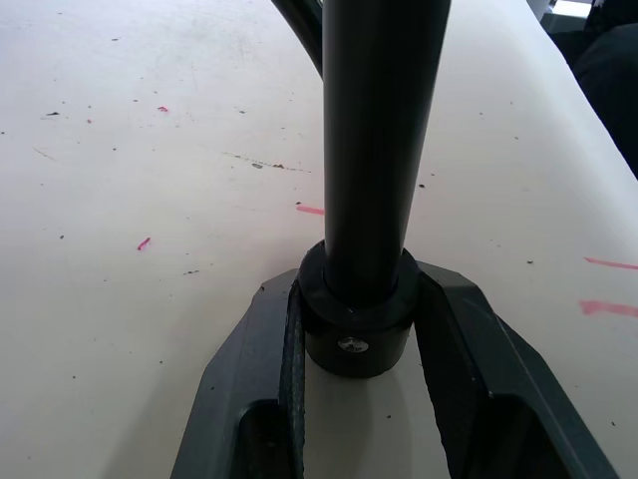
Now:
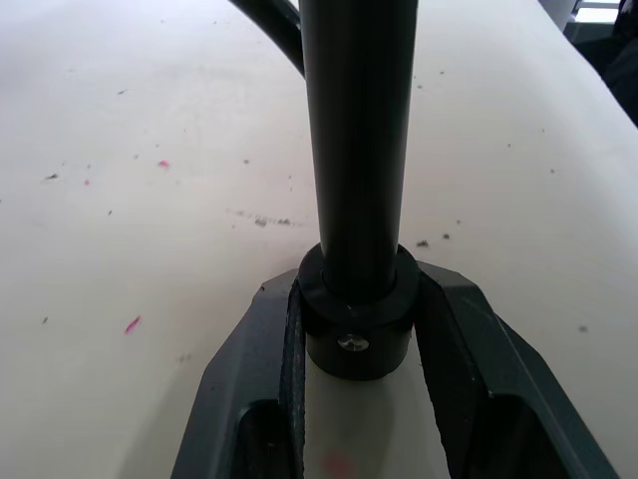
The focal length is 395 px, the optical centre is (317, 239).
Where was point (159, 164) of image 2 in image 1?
[159, 108]
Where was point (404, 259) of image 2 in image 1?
on the gripper
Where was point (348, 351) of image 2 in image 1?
on the gripper
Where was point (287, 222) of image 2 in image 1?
[281, 166]
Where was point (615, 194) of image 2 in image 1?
[567, 161]
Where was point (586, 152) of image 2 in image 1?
[547, 125]
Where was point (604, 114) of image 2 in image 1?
[565, 93]
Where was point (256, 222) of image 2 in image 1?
[253, 164]
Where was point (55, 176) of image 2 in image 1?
[56, 113]
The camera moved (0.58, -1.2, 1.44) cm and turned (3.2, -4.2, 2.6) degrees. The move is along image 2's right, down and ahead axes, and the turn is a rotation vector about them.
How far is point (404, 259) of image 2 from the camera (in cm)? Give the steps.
Same point in image 1: it moves with the camera, so can't triangulate
Depth ≈ 8.7 cm
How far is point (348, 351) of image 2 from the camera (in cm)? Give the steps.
Same point in image 1: it moves with the camera, so can't triangulate
Depth ≈ 8.4 cm
